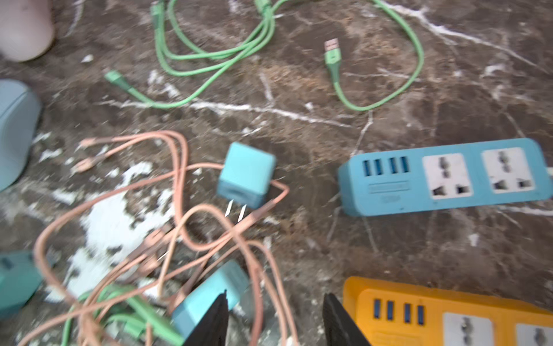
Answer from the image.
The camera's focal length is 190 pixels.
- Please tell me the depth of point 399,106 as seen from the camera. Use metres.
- 0.205 metres
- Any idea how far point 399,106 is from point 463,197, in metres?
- 0.099 metres
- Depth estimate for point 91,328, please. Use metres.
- 0.152 metres
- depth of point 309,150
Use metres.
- 0.198 metres
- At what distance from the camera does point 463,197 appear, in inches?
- 6.1 inches
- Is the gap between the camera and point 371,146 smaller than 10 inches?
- Yes
